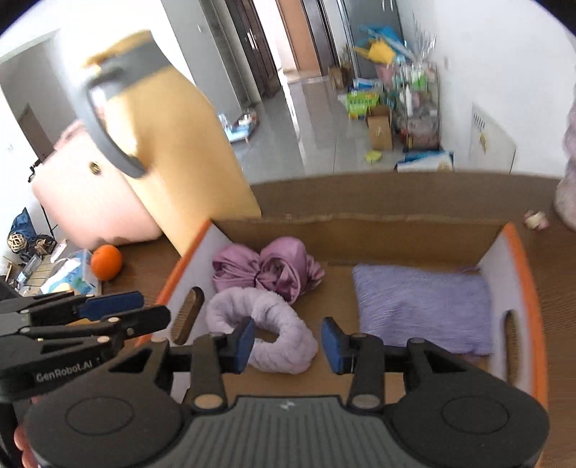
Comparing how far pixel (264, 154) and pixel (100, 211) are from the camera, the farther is pixel (264, 154).
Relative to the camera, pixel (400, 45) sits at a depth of 1332 mm.
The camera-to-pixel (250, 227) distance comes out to 289 mm.
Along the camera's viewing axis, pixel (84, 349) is 95 mm out.
